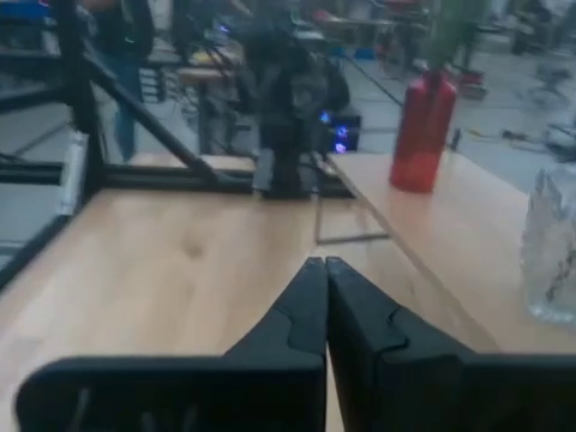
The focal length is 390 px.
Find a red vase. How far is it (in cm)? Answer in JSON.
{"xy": [430, 94], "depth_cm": 39.4}
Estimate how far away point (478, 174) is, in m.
0.501
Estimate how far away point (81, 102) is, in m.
0.659
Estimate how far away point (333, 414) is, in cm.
35.7
